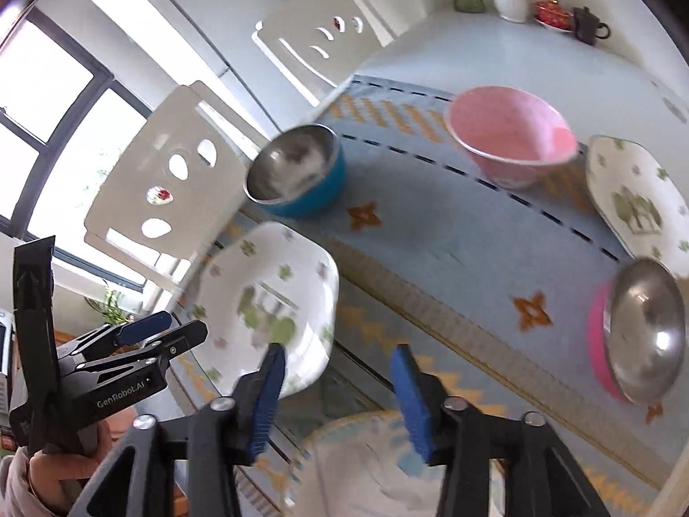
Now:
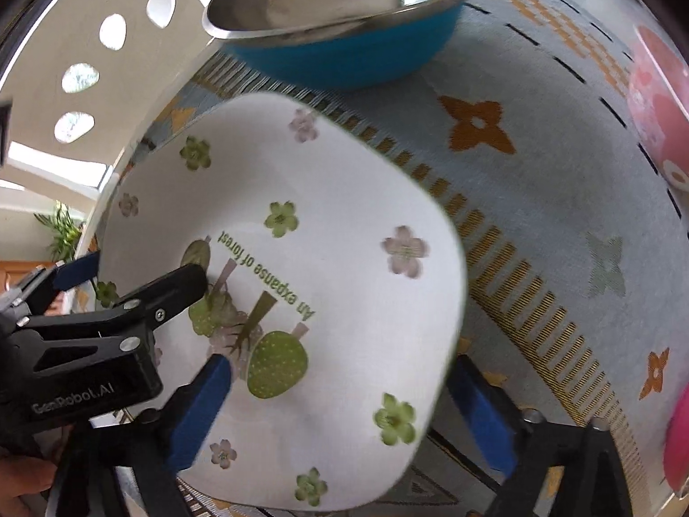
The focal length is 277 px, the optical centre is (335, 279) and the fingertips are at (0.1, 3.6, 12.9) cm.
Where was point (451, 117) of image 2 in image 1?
[351, 217]
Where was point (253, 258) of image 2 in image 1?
[274, 290]
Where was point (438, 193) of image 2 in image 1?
[346, 251]
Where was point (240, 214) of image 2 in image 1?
[268, 274]
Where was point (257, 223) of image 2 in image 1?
[275, 275]
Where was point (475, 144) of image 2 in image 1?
[362, 226]
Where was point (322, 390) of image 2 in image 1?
[299, 337]
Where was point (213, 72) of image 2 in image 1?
[250, 208]
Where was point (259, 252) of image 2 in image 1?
[277, 287]
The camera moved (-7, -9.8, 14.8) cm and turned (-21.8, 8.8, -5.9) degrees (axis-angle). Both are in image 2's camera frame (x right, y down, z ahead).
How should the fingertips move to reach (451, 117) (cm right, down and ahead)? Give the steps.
In image 1: (351, 217)
Lens distortion: too large to triangulate
Depth by eye ≈ 11.3 cm
Right of the camera ≈ 5.8 cm
Down from the camera ≈ -8.2 cm
From the fingertips = (right, down, depth) − fingertips = (5.8, -8.2, 11.3) − (0.1, 3.6, 12.9) = (5.7, -11.8, -1.6) cm
Between the fingers? no
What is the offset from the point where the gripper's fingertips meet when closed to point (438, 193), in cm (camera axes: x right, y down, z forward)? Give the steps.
In image 1: (346, 251)
Lens distortion: small
Without the rotation = (346, 251) rotated by (21.8, -8.8, 5.9) degrees = (311, 133)
Disparity in x = 311 − 438 = -127 px
Pixels from centre = 311 − 335 = -24 px
Depth = (focal length × move right − pixels from centre × move ahead) ÷ disparity = (277 × (-7) − (-24) × 14.8) ÷ (-127) = (-1939 − (-355.2)) ÷ (-127) = -1583.8 ÷ (-127) = 12.5 cm
Right of the camera ≈ 5.0 cm
Down from the camera ≈ -4.2 cm
From the fingertips = (right, down, depth) − fingertips = (5.0, -4.2, 12.5) − (0.1, 3.6, 12.9) = (4.9, -7.8, -0.4) cm
Between the fingers? no
